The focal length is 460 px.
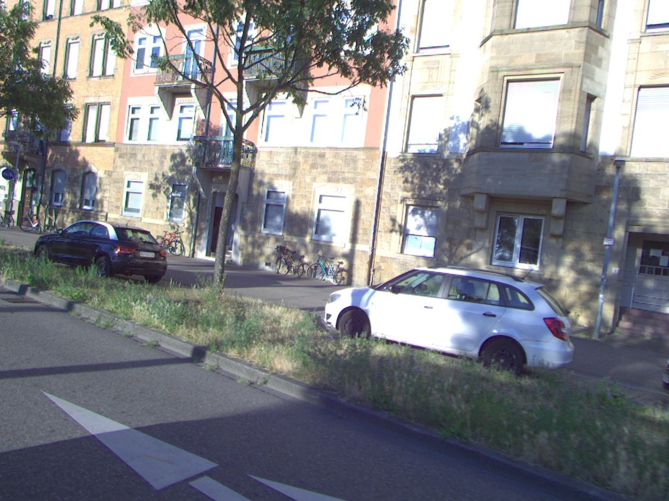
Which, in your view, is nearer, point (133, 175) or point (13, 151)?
point (133, 175)

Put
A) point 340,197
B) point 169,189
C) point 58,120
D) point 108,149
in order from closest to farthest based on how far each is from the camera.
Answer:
point 58,120 < point 340,197 < point 169,189 < point 108,149

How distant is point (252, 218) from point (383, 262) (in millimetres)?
6288

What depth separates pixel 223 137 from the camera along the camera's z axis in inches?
812

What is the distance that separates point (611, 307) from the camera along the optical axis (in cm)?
1353

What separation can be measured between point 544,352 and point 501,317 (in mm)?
730

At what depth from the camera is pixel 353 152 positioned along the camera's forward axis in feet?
57.9

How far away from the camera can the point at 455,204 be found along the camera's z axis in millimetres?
15759

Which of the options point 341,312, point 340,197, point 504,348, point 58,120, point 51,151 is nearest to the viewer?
point 504,348

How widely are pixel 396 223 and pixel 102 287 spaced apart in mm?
10427

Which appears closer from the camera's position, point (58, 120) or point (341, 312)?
point (341, 312)

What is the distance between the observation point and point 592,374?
837 cm

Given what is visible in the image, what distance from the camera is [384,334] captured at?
7634 millimetres

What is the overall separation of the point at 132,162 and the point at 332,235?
12.1m

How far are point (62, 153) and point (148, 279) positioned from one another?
1824cm

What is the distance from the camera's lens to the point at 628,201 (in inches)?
528

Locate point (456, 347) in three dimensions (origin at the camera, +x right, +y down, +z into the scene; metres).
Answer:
(1.89, 1.44, 7.09)

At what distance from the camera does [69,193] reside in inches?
1016

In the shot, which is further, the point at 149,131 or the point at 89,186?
the point at 89,186

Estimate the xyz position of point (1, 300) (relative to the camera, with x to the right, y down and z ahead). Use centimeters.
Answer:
(-564, 82, 785)

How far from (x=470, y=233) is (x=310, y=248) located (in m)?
6.23

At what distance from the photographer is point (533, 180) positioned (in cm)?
1372

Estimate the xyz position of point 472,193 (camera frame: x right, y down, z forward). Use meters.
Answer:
(4.40, -1.75, 14.70)
